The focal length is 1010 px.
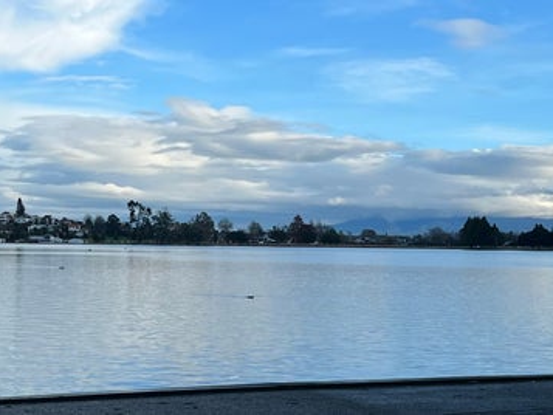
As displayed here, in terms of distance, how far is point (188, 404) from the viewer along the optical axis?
9467 millimetres

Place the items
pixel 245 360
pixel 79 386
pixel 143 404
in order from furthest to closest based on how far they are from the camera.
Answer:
pixel 245 360
pixel 79 386
pixel 143 404

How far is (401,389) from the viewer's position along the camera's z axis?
431 inches

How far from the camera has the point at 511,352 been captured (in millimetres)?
23269

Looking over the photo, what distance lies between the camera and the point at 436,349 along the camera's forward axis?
76.0 ft

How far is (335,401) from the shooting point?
390 inches

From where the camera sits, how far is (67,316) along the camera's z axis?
28.7 metres

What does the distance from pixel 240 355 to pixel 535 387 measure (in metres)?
10.2

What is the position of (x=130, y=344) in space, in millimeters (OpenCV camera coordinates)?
(-3176, 2992, 21833)

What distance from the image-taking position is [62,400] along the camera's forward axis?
9396 millimetres

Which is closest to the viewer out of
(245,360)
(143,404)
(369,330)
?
(143,404)

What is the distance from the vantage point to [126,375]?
17188mm

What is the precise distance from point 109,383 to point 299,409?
7511 mm

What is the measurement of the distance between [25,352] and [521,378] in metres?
11.4

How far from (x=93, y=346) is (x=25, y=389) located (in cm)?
581

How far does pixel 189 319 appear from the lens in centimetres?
2858

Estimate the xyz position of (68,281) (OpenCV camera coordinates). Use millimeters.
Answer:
(-10564, 3748, 50770)

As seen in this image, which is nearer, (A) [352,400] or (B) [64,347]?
(A) [352,400]

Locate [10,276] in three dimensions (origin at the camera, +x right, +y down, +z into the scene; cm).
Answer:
(-1444, 374, 5389)

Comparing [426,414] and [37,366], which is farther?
[37,366]

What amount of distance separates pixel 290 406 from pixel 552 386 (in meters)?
3.49

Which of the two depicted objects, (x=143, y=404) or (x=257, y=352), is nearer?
(x=143, y=404)

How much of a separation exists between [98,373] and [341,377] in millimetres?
4251
